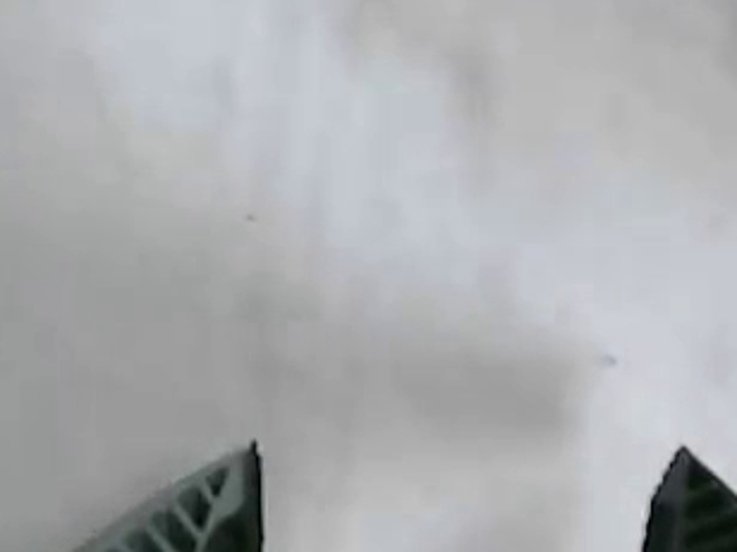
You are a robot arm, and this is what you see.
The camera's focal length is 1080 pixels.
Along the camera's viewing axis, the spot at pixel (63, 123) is 6 inches out.
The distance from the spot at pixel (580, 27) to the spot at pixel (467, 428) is 2 inches.
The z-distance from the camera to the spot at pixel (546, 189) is 5 inches.
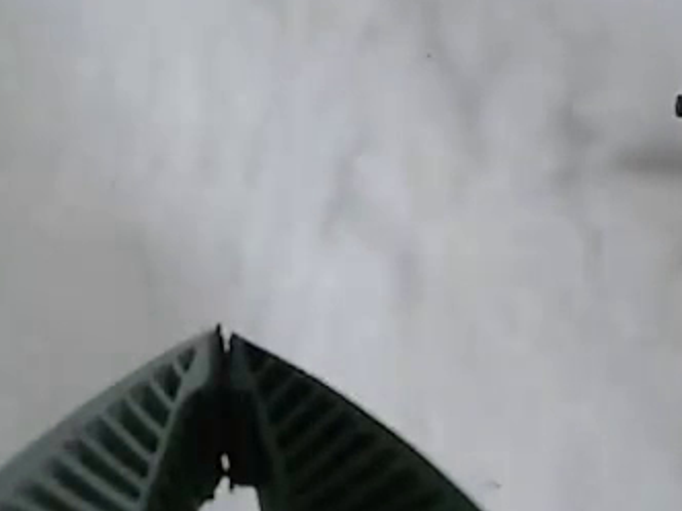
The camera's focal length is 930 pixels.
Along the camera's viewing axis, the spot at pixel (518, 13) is 7 inches out.
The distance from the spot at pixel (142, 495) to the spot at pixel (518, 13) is 4 inches.
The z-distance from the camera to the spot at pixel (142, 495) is 4 inches.
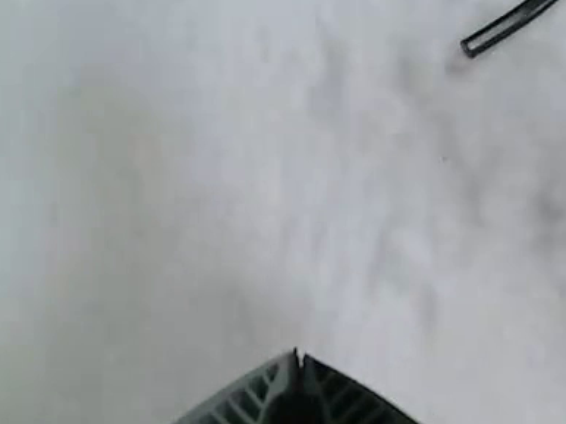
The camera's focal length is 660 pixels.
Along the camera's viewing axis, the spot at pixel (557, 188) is 6 inches out.
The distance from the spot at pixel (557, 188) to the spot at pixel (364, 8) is 3 inches.
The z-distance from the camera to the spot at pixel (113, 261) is 8 inches.
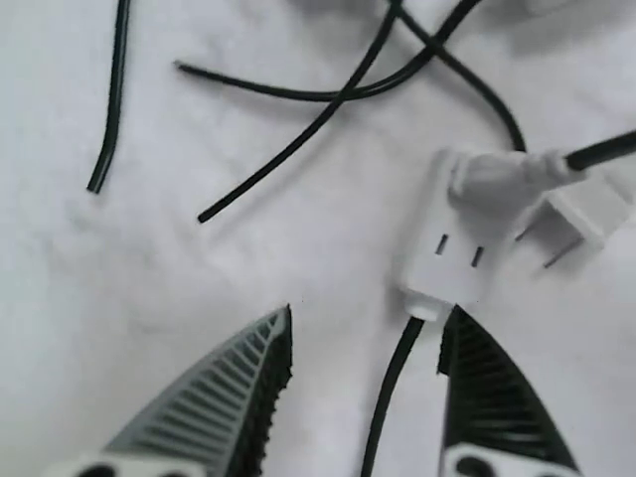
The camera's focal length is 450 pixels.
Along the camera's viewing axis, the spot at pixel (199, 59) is 7 inches out.
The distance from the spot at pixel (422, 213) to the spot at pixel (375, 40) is 2 inches.
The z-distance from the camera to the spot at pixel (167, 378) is 7 inches.
